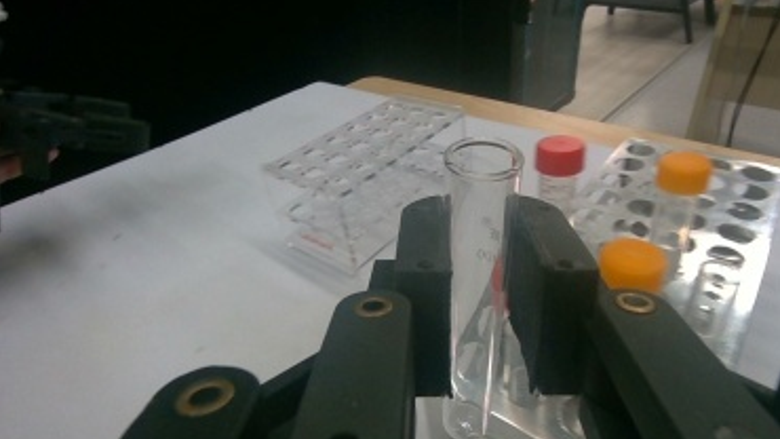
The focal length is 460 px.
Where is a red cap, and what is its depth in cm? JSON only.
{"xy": [561, 148], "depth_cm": 19.1}
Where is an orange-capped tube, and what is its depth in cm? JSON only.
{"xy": [633, 256], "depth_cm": 14.7}
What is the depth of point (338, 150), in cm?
35.0
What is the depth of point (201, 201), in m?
0.440
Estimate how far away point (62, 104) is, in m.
0.367
